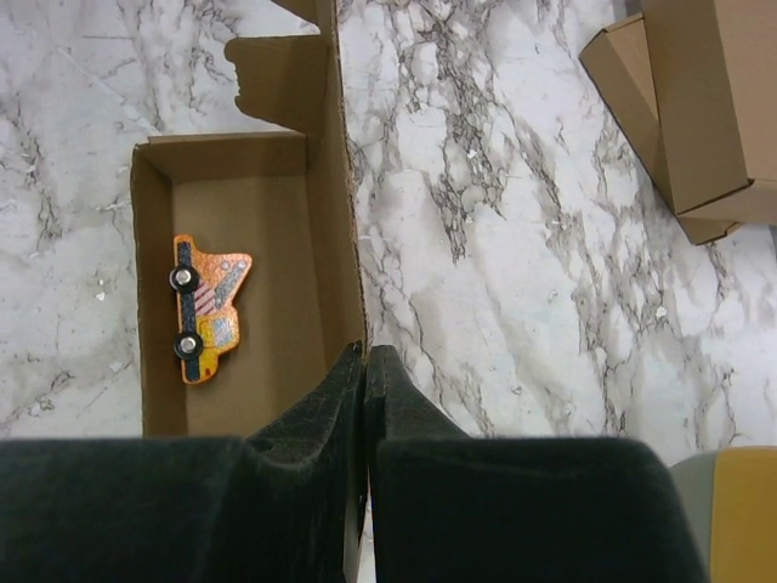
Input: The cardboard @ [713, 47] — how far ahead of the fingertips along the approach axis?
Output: About 274 mm
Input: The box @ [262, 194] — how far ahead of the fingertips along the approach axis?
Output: About 173 mm
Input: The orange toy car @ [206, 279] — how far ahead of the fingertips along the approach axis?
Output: About 110 mm
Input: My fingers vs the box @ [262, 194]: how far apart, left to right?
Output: Left by 75 mm
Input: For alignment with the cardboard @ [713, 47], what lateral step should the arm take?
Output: Right by 247 mm
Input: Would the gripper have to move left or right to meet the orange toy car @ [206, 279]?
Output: Left
